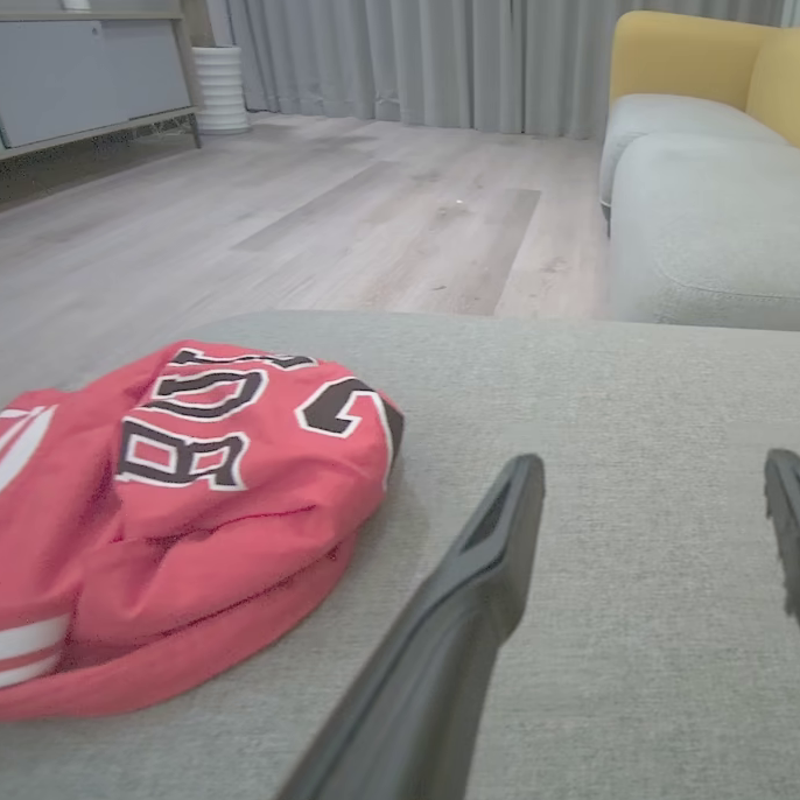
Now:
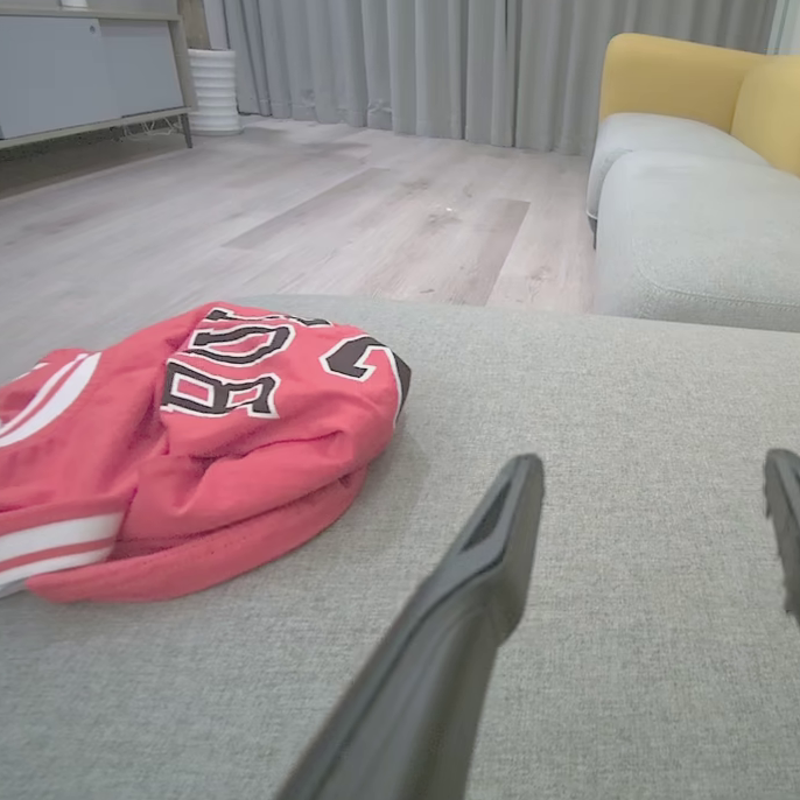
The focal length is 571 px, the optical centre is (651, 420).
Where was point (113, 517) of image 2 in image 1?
[57, 621]
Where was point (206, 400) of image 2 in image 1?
[168, 466]
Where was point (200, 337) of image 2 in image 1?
[164, 385]
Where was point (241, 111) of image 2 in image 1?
[249, 108]
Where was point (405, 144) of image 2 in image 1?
[414, 135]
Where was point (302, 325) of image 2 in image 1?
[278, 369]
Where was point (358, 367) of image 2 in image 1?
[340, 420]
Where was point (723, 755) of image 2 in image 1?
out of view
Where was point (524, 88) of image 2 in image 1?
[531, 72]
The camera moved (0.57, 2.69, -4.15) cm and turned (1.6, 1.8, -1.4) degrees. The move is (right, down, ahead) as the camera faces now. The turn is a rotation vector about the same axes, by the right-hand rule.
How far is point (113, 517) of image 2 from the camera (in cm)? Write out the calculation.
Match in image 1: (57, 621)
Lens distortion: too large to triangulate
Estimated depth ≈ 20.0 cm
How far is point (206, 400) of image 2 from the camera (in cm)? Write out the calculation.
Match in image 1: (168, 466)
Lens distortion: too large to triangulate
Estimated depth ≈ 24.0 cm
